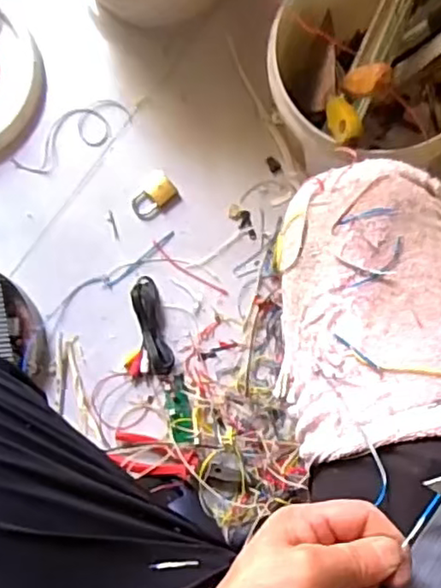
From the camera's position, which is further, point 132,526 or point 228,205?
point 228,205

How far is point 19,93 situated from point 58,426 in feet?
1.86

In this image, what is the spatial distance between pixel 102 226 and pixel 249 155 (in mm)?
208

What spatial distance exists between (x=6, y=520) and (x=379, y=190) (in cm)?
33.6

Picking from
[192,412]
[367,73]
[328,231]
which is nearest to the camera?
[328,231]

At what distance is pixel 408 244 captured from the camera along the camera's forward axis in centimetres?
44.0

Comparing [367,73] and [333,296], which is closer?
[333,296]

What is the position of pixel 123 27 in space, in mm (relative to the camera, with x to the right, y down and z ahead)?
(-115, -318, 873)

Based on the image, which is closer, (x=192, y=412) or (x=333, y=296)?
(x=333, y=296)

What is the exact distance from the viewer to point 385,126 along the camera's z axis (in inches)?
32.75

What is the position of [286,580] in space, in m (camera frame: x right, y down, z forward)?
(0.031, 0.138, 0.286)

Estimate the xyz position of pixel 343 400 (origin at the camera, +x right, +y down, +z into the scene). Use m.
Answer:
(0.084, 0.073, 0.422)

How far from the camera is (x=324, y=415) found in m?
0.44

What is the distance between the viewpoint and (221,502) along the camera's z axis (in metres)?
0.76

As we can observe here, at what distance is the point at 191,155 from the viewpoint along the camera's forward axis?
859 millimetres

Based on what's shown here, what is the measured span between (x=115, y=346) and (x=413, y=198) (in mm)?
471

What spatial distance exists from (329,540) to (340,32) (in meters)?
0.64

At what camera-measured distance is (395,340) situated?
41.1 centimetres

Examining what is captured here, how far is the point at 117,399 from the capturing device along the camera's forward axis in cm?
80.4

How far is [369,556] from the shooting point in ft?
1.01

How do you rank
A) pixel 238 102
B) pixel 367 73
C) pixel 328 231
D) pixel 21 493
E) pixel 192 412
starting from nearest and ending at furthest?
1. pixel 21 493
2. pixel 328 231
3. pixel 367 73
4. pixel 192 412
5. pixel 238 102

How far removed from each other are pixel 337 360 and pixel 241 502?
38.3 cm

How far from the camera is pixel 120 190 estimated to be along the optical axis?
867 millimetres
